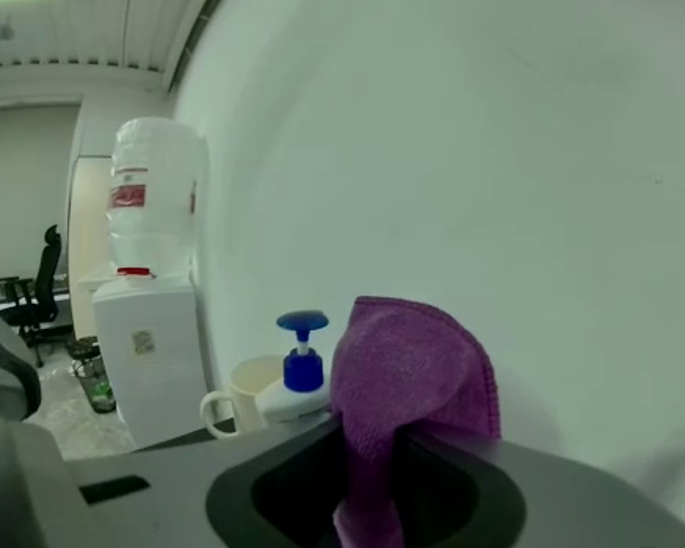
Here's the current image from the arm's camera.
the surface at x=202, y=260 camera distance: 593 mm
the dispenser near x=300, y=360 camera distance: 164 mm
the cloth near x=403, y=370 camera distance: 90 mm
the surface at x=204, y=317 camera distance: 630 mm
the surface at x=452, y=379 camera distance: 87 mm
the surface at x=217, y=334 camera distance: 540 mm
